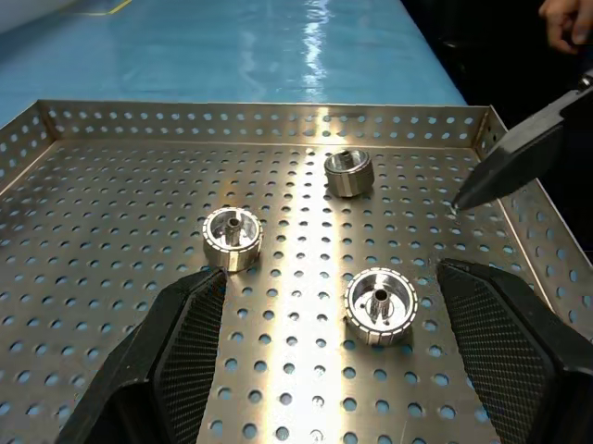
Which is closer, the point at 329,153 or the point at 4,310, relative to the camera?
the point at 4,310

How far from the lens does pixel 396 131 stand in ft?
1.023

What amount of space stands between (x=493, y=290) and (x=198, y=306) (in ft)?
0.213

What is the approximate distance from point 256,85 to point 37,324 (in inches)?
12.41

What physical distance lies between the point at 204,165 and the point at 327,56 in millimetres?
258

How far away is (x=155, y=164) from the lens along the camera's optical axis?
30.4cm

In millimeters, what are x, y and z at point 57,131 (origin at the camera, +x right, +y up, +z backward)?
(-222, 85, -333)

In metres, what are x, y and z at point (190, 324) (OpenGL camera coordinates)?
(-0.023, -0.021, -0.077)

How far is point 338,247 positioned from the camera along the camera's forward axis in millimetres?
236

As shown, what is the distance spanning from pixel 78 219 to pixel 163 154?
0.091 metres

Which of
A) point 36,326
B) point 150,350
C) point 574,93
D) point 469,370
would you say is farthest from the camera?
point 36,326

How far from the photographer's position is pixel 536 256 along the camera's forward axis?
0.727 ft

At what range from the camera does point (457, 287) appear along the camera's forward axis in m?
0.096

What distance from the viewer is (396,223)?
250mm

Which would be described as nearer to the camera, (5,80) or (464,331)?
(464,331)

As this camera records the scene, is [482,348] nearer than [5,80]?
Yes

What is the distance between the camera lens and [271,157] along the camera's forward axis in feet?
1.021

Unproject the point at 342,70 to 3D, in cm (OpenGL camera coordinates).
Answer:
(5.3, 18.3, -43.5)

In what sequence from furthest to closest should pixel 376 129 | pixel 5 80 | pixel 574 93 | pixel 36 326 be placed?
1. pixel 5 80
2. pixel 376 129
3. pixel 36 326
4. pixel 574 93

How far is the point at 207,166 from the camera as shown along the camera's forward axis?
0.988 feet

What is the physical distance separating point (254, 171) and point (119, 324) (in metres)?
0.152

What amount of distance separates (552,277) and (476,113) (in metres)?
0.151

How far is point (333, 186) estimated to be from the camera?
0.882ft
